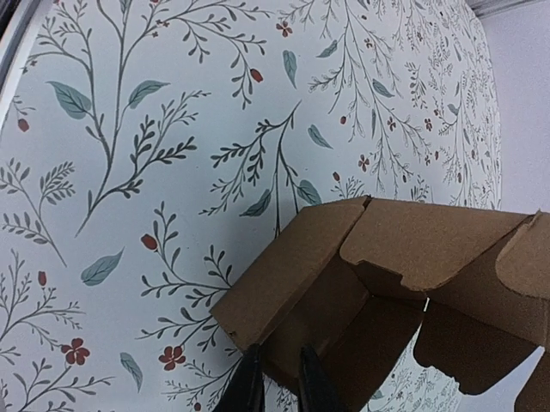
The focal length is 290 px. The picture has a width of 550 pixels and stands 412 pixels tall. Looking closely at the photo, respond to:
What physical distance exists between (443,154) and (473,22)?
0.42 metres

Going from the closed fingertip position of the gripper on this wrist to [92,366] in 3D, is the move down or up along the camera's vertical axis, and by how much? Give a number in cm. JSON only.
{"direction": "down", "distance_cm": 4.7}

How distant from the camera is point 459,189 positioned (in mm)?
354

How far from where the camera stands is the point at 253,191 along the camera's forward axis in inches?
7.63

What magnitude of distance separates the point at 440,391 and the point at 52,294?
0.54 metres

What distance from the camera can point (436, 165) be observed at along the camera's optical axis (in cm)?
31.8

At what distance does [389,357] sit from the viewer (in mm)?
182

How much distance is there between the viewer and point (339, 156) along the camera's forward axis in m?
0.23

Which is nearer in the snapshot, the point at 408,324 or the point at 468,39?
the point at 408,324

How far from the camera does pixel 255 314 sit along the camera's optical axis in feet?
0.46

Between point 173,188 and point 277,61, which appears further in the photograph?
point 277,61

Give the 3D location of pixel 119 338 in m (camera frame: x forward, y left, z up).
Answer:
(0.148, 0.095, -0.082)

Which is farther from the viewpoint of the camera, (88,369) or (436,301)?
(436,301)

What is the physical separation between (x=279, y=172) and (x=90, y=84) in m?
0.14

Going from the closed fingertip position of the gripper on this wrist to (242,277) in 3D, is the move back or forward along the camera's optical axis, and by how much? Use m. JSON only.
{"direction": "forward", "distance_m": 0.092}

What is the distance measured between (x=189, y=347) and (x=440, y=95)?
0.40 meters

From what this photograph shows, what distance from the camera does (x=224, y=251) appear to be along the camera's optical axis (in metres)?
0.18

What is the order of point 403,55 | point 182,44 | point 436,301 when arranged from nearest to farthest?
1. point 182,44
2. point 436,301
3. point 403,55

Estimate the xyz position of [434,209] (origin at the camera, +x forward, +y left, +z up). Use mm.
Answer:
(120, -72, -2)

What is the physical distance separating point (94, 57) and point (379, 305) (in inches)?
10.96

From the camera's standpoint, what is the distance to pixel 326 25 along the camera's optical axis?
0.750 ft

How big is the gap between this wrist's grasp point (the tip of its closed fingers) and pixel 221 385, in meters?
0.12

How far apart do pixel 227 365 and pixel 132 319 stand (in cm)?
7.5

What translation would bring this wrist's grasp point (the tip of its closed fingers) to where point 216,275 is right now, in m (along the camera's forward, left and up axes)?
(0.088, 0.039, 0.007)

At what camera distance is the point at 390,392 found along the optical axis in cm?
28.8

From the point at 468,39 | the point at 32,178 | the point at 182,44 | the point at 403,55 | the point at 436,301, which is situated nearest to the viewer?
the point at 32,178

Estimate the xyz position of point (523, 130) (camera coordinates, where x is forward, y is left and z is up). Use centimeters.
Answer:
(43.5, -50.4, 14.9)
